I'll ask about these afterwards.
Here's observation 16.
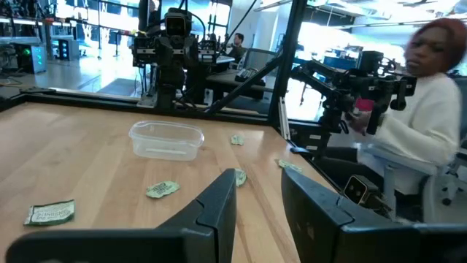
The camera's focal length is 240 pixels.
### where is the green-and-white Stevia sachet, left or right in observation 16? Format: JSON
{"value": "left"}

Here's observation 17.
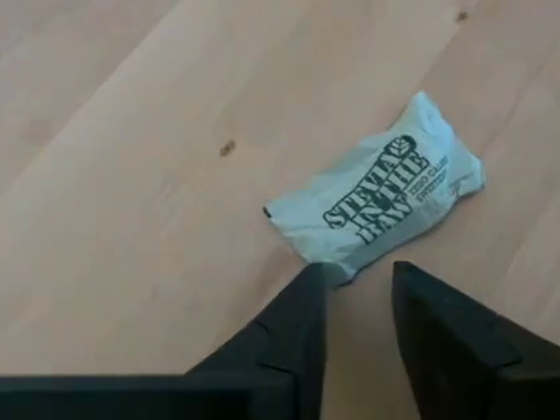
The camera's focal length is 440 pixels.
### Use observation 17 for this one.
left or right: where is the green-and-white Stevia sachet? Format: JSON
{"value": "right"}

